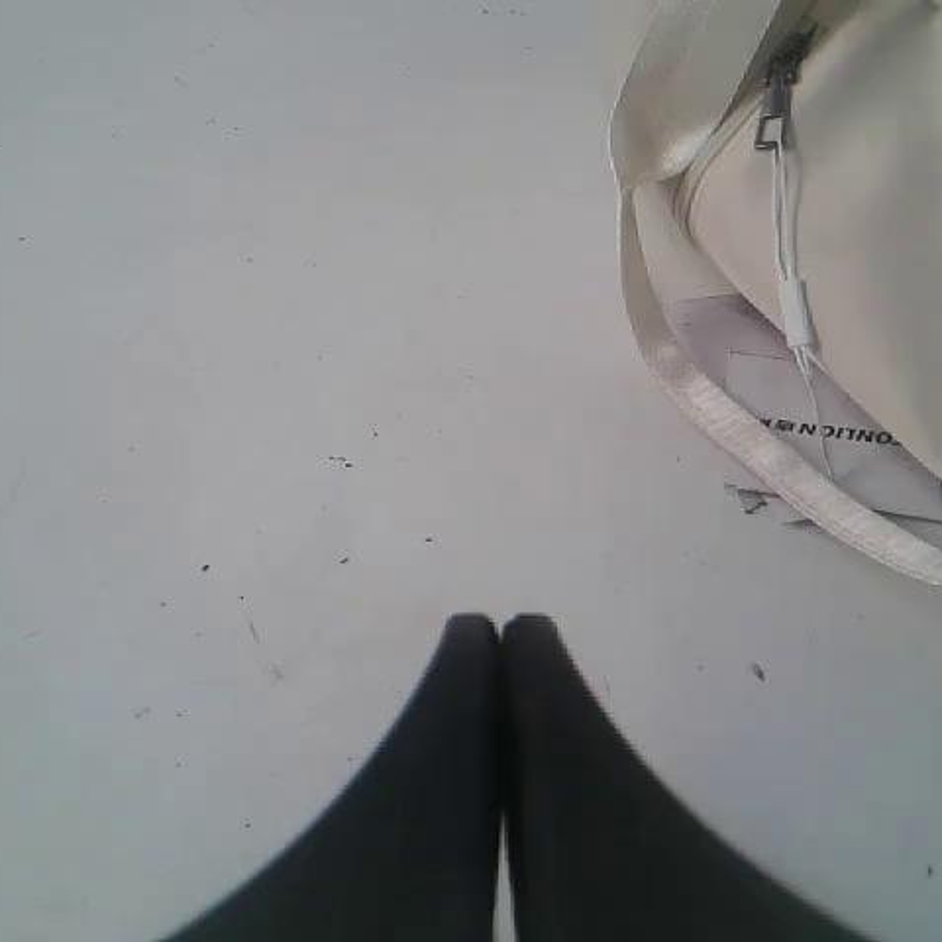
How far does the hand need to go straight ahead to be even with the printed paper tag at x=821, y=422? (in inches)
7.5 inches
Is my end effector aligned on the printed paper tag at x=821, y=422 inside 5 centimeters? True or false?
false
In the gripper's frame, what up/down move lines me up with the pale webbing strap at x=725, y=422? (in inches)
down: 1.4 inches
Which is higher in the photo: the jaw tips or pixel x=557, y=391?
pixel x=557, y=391
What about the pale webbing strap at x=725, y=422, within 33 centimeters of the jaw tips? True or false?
true
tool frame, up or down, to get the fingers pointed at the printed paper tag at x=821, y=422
down
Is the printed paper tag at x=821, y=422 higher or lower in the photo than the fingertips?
higher
